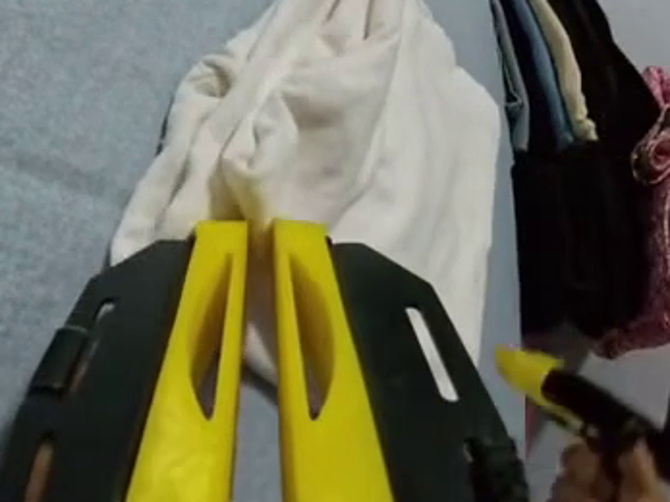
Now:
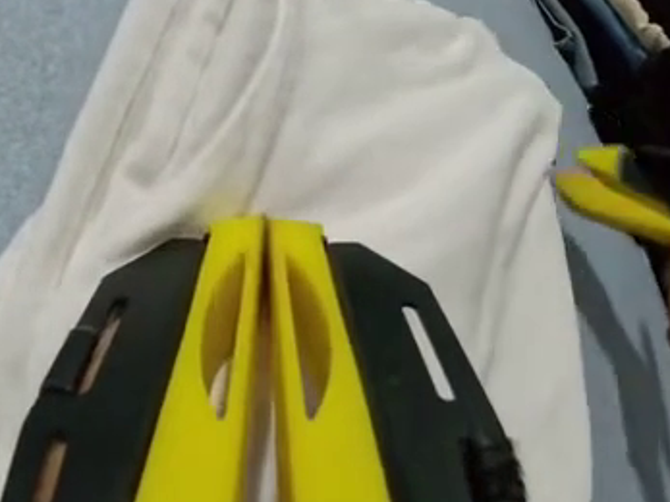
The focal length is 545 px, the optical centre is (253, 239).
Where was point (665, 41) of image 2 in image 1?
[593, 135]
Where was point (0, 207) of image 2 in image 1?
[225, 21]
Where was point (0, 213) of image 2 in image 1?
[224, 24]
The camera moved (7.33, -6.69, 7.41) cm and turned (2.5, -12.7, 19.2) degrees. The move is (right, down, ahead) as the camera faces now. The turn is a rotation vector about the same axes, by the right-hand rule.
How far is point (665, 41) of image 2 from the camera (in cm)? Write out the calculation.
In image 1: (593, 135)
Lens distortion: too large to triangulate
Depth ~ 52.9 cm
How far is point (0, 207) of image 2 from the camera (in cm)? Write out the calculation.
In image 1: (225, 21)
Lens distortion: too large to triangulate
Depth ~ 13.3 cm
